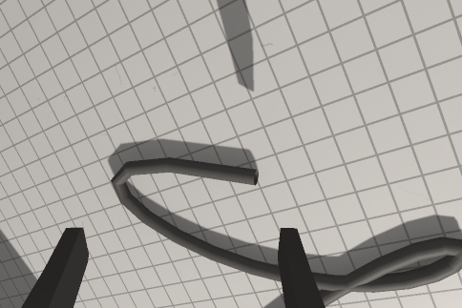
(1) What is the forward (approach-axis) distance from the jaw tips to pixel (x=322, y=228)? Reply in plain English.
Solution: The approach depth from the fingertips to pixel (x=322, y=228) is about 1.0 inches.
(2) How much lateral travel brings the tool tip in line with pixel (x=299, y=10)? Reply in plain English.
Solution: In the left-right direction, pixel (x=299, y=10) is displaced from the claw by 1.5 inches right.
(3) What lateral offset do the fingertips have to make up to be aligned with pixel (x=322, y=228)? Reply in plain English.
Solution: The left/right gap between the gripper fingers and pixel (x=322, y=228) measures 2.0 inches right.
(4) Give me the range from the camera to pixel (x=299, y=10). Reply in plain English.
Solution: Looking through the camera, pixel (x=299, y=10) is about 5.6 inches away.
